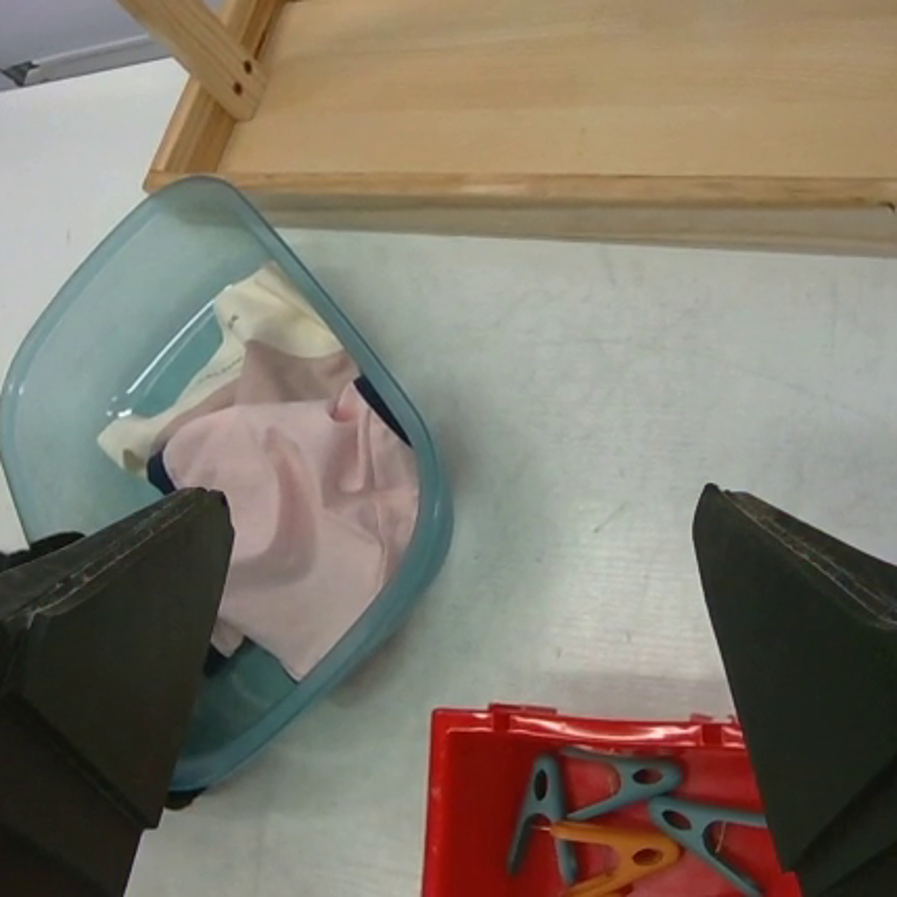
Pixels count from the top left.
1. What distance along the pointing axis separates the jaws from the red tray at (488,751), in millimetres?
About 35 mm.
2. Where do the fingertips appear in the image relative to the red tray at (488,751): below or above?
Above.
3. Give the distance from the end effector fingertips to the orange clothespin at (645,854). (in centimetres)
About 30.8 cm.
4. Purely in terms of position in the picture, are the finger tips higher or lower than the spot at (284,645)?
Higher.
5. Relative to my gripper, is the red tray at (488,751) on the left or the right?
Right.
